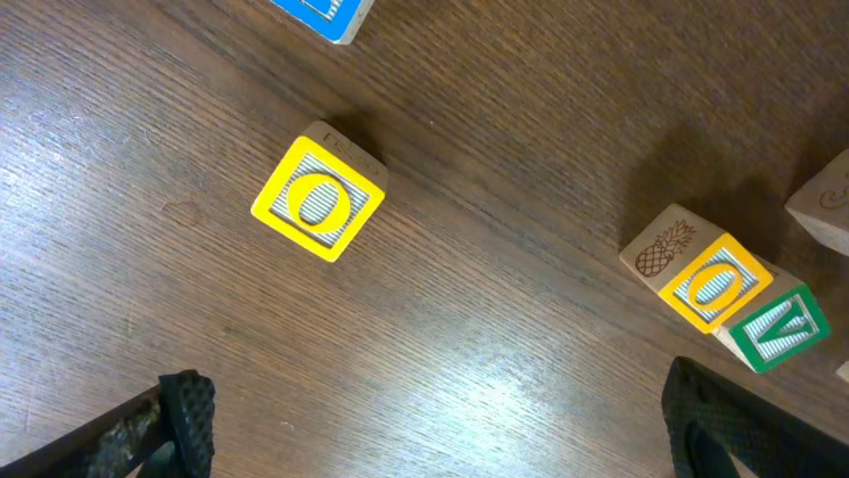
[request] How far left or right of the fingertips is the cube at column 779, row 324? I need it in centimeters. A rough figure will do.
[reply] 13 cm right.
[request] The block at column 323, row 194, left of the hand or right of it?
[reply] Left.
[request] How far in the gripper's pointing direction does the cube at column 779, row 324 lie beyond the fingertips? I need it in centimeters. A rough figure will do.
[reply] 6 cm.
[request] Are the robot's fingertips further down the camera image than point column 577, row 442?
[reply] No.
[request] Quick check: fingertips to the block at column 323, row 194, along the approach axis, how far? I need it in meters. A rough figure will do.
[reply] 0.05 m.
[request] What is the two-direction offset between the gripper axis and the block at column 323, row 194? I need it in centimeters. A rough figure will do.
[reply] 3 cm left, 3 cm up.
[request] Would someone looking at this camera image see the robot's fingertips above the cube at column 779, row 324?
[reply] No.
